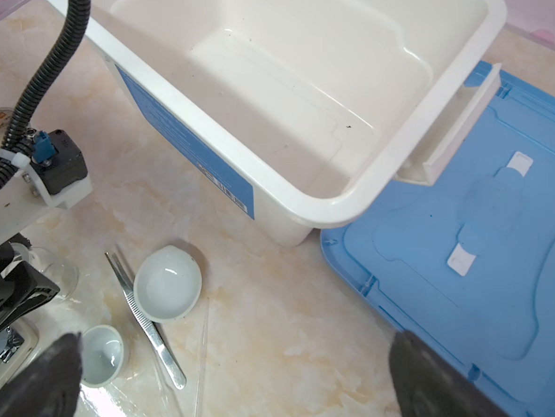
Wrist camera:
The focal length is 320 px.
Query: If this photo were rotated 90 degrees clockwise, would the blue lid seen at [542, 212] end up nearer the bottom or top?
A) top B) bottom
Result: B
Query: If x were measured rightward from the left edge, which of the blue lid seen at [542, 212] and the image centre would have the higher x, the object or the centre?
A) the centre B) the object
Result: B
